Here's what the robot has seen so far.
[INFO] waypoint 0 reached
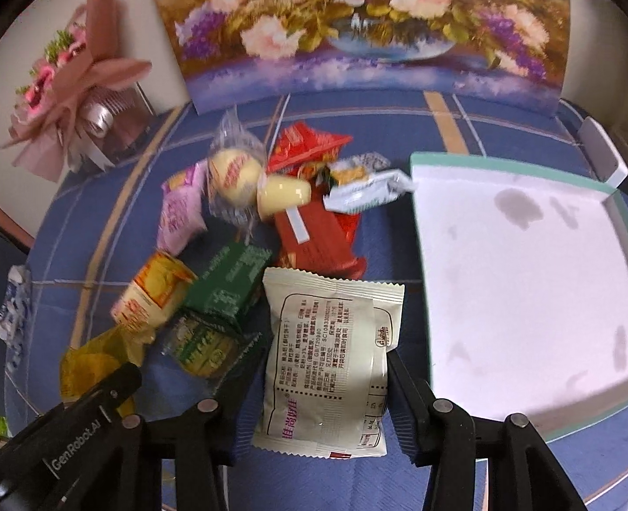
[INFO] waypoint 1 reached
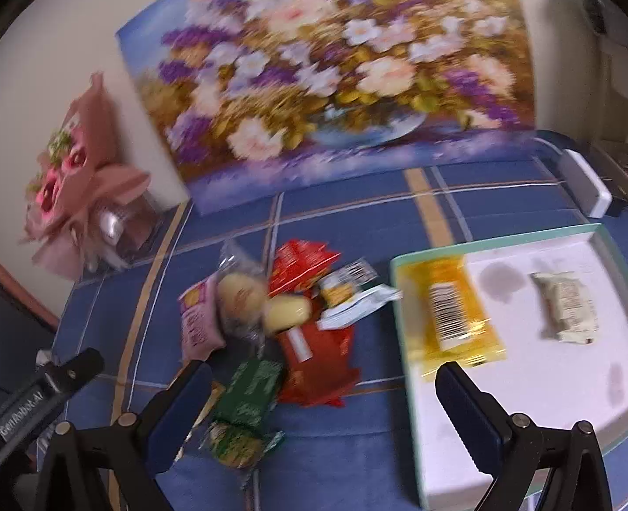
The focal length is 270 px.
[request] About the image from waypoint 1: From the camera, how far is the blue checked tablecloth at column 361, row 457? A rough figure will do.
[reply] 17 centimeters
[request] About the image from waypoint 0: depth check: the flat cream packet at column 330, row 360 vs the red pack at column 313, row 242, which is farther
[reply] the red pack
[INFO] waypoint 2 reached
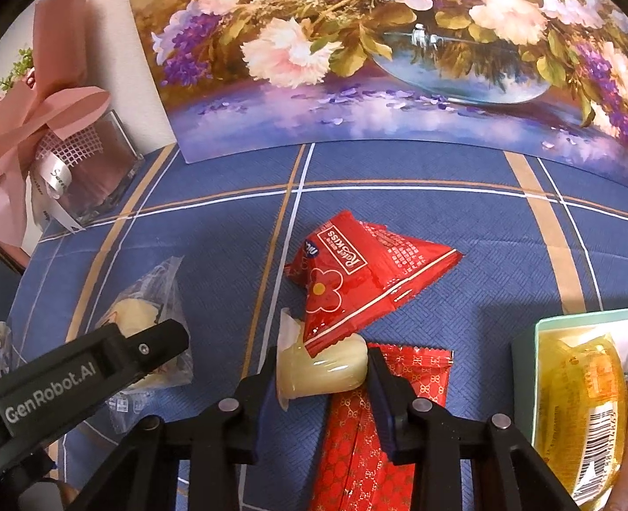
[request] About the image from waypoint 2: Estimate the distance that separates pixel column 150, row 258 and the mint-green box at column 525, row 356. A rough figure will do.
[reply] 28 centimeters
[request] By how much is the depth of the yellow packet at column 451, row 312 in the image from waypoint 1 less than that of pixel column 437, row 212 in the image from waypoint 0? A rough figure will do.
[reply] 3 centimeters
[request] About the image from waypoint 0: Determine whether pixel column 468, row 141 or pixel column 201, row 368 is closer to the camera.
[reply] pixel column 201, row 368
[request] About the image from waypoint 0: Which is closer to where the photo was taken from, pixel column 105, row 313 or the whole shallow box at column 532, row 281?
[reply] the whole shallow box at column 532, row 281
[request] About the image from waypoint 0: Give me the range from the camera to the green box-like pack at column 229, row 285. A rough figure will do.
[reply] 17 centimeters
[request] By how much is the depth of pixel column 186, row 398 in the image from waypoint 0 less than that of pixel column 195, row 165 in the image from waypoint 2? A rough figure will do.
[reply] 11 centimeters
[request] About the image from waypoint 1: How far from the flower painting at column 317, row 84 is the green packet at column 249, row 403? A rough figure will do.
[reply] 37 centimeters
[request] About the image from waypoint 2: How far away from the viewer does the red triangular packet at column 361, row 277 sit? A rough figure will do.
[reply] 10 centimeters
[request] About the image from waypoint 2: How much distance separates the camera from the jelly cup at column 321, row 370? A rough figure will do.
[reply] 10 centimeters
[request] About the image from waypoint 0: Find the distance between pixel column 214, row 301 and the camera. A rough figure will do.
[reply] 16 centimeters
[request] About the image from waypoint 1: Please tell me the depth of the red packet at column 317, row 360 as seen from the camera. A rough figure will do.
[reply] 20 centimeters
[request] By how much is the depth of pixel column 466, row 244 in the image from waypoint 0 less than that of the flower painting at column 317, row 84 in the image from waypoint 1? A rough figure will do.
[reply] 11 centimeters
